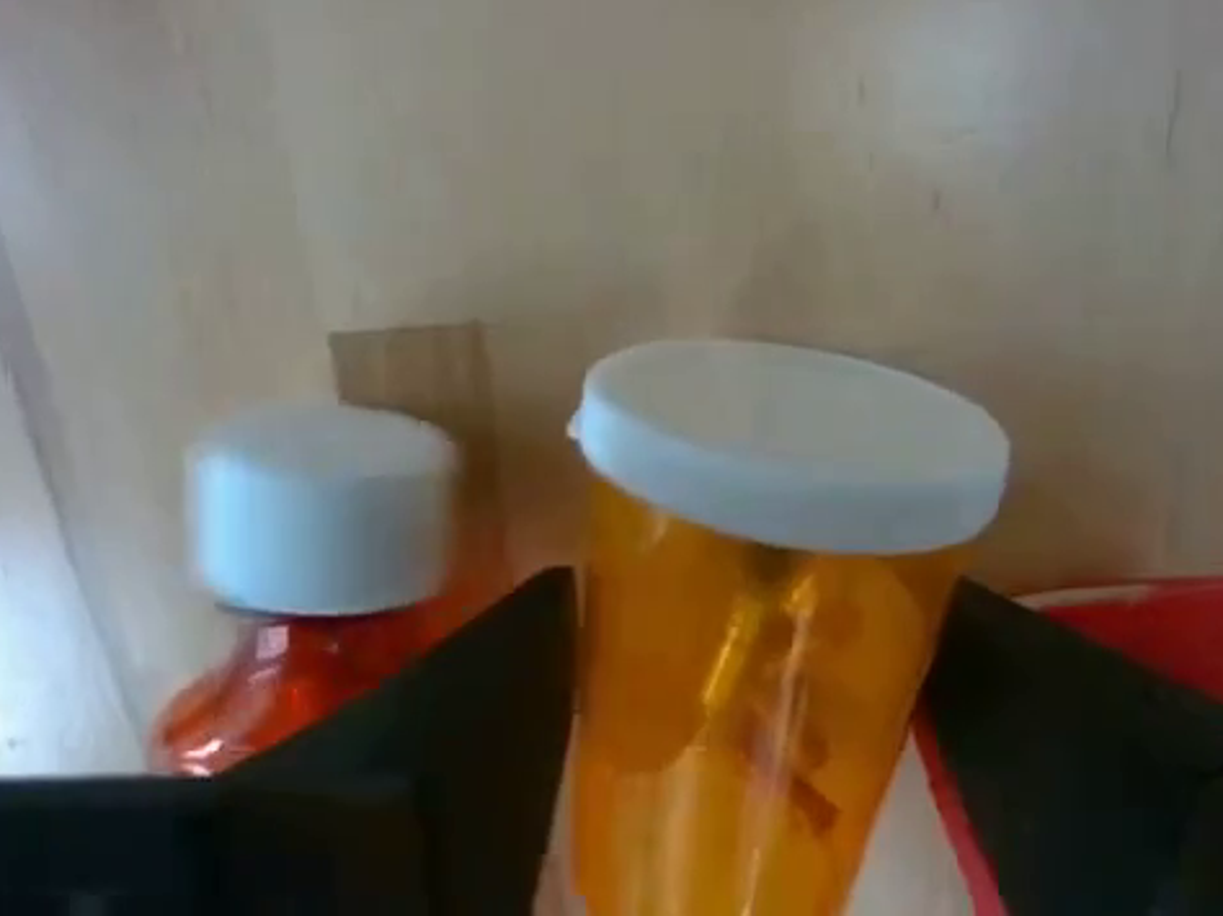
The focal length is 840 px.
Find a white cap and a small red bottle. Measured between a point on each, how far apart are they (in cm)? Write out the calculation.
White cap: at (798, 447), depth ≈ 8.7 cm
Small red bottle: at (321, 478), depth ≈ 9.6 cm
Difference in the image plane ≈ 5.4 cm
Depth difference = 9.6 - 8.7 = 0.9 cm
Total distance = √(difference in the image plane² + depth difference²) = √(5.4² + 0.9²) = 5.5 cm
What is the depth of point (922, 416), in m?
0.097
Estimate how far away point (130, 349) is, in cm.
11.4
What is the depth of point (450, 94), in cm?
10.1
